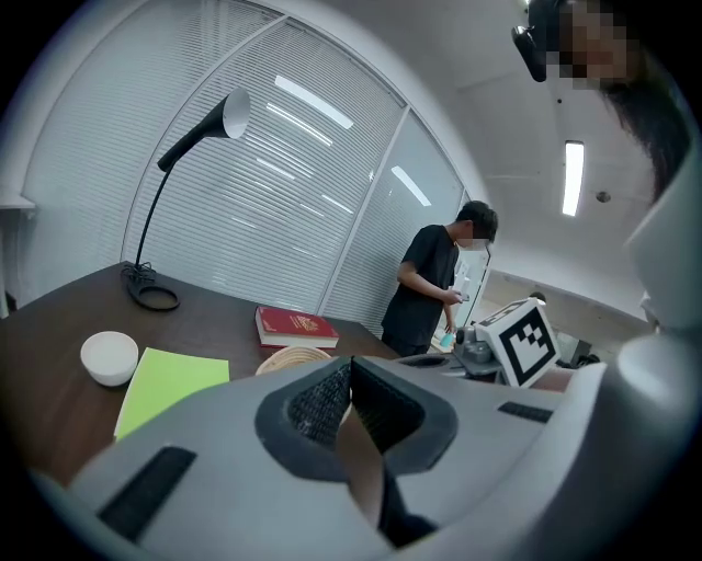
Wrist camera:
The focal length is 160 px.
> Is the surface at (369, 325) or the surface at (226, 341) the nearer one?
Comparing how far the surface at (369, 325) and the surface at (226, 341) are from the camera, the nearer is the surface at (226, 341).
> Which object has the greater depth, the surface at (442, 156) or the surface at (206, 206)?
Out of the surface at (442, 156) and the surface at (206, 206), the one further from the camera is the surface at (442, 156).
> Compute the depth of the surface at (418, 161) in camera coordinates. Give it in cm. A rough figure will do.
The camera sees the surface at (418, 161) at a depth of 106 cm.
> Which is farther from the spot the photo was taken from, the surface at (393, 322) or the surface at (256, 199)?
Between the surface at (393, 322) and the surface at (256, 199), the object deeper in the scene is the surface at (393, 322).
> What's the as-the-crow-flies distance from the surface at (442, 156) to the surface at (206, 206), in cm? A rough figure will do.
The Euclidean distance from the surface at (442, 156) to the surface at (206, 206) measures 179 cm.
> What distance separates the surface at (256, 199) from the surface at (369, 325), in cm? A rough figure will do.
The distance from the surface at (256, 199) to the surface at (369, 325) is 105 cm.
